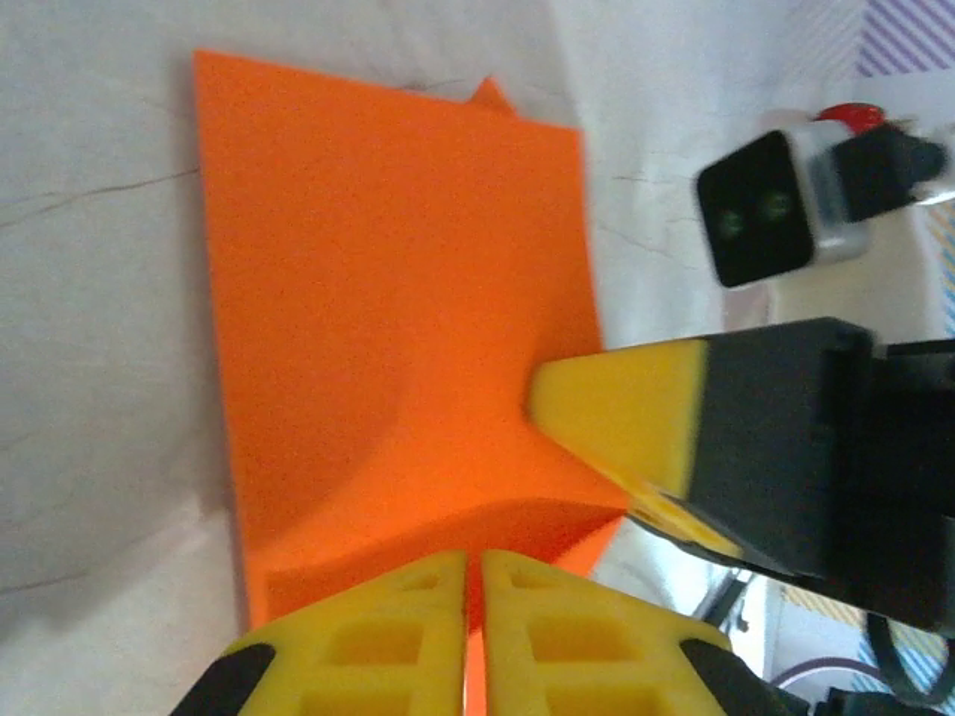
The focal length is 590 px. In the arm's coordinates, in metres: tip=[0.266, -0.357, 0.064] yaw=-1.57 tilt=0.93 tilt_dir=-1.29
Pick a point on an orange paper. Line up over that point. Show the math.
Orange paper: at (399, 252)
Where the gripper would land: (336, 519)
Gap right in the image ≈ 0.020 m
Gap up in the image ≈ 0.049 m
Image right, in the arm's axes = (cos(yaw), sin(yaw)) = (cos(-1.57), sin(-1.57)) = (0.001, -1.000)
Image up, in the arm's axes = (-sin(yaw), cos(yaw)) = (1.000, 0.001)
Move = gap right × image right + gap up × image up = 0.020 × (0.001, -1.000) + 0.049 × (1.000, 0.001) = (0.049, -0.020) m
New position = tip + move = (0.266, -0.357) + (0.049, -0.020) = (0.315, -0.377) m
Distance to move = √(0.049² + (-0.020)²) = 0.053 m
Lined up already (within 0.02 m)? 0.053 ≥ 0.02, so no
